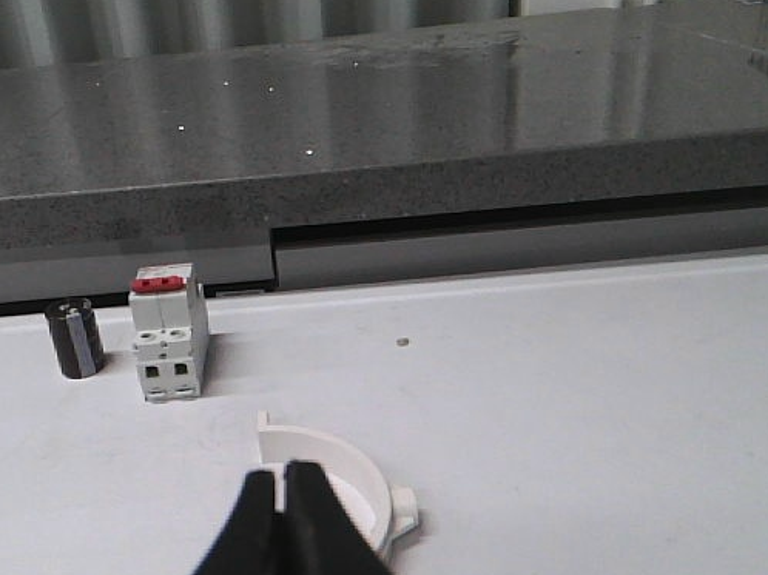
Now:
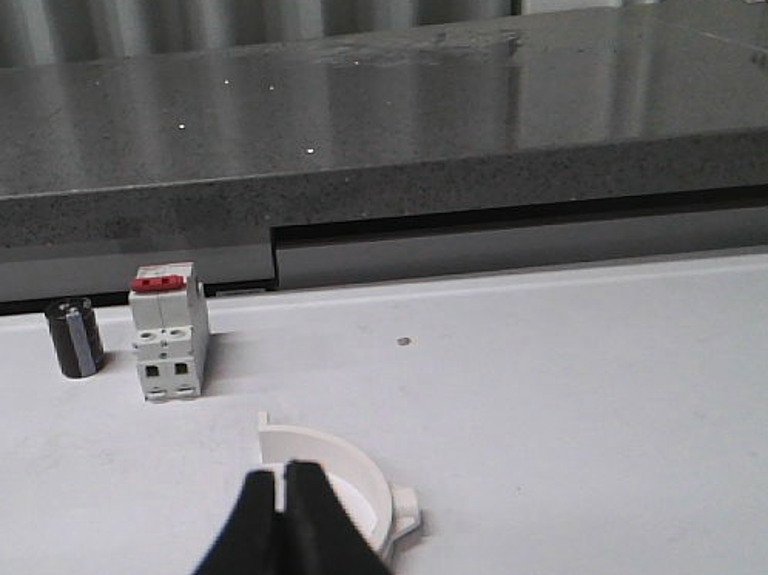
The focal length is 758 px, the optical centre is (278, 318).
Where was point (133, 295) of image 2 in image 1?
[133, 295]
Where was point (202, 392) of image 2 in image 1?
[202, 392]
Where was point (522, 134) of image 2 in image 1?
[520, 136]
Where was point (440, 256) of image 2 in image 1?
[439, 257]
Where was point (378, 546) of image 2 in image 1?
[377, 546]
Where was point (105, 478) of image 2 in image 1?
[105, 478]
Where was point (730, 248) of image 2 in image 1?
[728, 249]
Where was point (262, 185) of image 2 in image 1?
[262, 186]
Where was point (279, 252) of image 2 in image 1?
[279, 252]
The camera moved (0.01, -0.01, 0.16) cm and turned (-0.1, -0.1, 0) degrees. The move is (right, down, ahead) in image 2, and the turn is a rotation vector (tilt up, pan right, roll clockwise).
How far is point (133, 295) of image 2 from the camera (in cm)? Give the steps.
Match in image 1: (133, 295)
Lens distortion: small
Without the rotation = (133, 295) rotated by (0.1, 0.1, 0) degrees = (134, 294)
Disparity in x = 134 - 133 = 1 px, too small to triangulate
Depth by eye: about 45.1 cm
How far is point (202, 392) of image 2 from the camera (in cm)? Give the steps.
Match in image 1: (202, 392)
Lens distortion: small
Without the rotation = (202, 392) rotated by (0.1, 0.1, 0) degrees = (203, 391)
Disparity in x = 203 - 202 = 1 px, too small to triangulate
Depth by eye: about 46.9 cm
